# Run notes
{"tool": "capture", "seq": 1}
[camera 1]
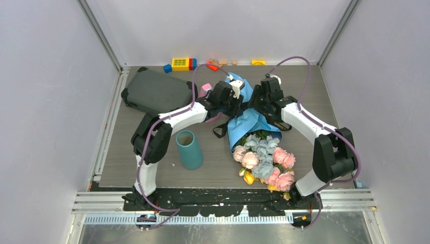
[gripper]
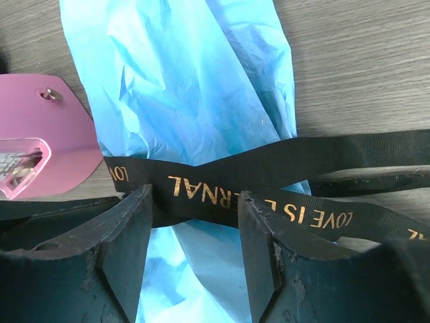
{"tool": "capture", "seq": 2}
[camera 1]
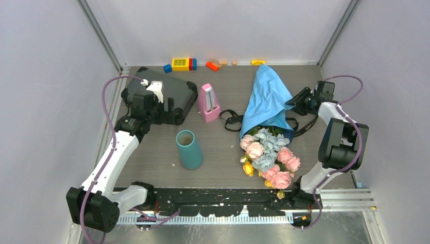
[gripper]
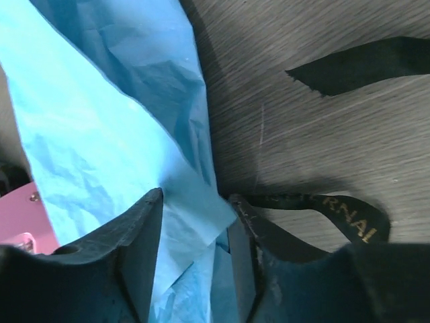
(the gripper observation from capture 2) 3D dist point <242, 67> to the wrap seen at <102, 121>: 10 cm
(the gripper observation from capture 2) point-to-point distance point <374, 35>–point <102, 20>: 15 cm
